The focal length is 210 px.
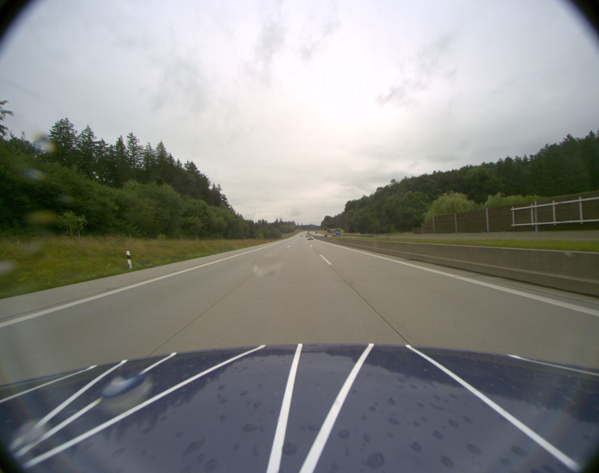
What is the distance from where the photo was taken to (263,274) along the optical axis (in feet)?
31.1

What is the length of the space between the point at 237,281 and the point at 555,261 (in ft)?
31.3

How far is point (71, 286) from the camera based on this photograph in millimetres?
8155

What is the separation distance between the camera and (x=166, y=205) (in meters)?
42.0

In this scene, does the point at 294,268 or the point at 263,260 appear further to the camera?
the point at 263,260

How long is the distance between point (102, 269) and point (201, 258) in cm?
630

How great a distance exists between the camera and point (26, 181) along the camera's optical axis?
20427 mm

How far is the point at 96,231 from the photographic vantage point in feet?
96.1

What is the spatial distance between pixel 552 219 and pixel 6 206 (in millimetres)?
56674

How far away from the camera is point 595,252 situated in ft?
16.9

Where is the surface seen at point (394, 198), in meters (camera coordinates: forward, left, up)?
(70.10, -31.28, 13.42)

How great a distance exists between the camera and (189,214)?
5462 cm

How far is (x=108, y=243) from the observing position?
839 inches

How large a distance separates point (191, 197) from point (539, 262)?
3144 inches

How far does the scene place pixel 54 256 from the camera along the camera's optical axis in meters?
13.1

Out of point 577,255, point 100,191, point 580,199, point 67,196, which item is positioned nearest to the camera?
point 577,255

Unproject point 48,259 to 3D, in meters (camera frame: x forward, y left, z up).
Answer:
(12.55, 15.05, -1.20)

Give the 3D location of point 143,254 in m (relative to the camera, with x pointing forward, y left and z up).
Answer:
(18.75, 13.98, -1.38)

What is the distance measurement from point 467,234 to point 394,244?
24694 millimetres

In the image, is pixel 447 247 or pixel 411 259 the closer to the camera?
pixel 447 247

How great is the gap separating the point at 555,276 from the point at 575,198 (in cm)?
2501

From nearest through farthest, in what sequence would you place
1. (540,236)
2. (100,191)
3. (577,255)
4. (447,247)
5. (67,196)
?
(577,255) → (447,247) → (540,236) → (67,196) → (100,191)
